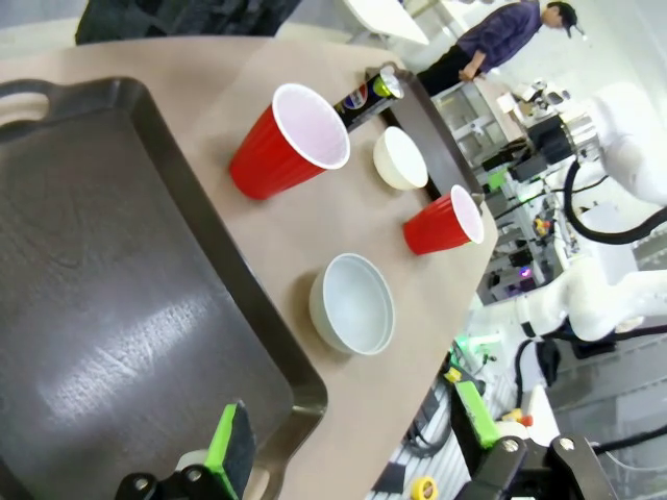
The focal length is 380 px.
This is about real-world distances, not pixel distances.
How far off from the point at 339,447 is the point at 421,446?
392 millimetres

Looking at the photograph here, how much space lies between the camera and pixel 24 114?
0.754ft

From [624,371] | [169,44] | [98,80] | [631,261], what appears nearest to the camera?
[98,80]

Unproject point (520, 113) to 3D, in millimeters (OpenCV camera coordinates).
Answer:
(1242, -947, 2170)

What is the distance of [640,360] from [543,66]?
2.938 meters

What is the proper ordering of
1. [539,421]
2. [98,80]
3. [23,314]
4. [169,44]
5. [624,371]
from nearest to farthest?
[23,314] → [98,80] → [169,44] → [539,421] → [624,371]

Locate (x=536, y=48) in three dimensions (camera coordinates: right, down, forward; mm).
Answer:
(2003, -2046, 2951)

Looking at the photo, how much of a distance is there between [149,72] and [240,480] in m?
0.407

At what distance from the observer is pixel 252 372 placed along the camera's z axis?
325 millimetres

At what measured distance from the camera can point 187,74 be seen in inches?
15.20

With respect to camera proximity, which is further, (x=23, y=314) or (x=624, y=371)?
(x=624, y=371)

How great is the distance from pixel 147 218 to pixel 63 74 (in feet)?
0.582

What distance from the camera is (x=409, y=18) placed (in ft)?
4.365

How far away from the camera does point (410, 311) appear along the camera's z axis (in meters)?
0.546

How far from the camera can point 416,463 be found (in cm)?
65.4

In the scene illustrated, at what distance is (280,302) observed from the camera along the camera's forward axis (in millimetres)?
382

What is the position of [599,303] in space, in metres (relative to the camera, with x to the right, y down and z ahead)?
(0.575, 0.103, 0.668)

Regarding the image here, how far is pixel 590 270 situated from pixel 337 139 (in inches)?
27.86

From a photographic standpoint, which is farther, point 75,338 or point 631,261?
point 631,261

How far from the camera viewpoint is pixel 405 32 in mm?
1180

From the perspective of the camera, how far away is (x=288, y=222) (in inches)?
16.82

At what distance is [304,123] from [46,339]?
32.1 cm
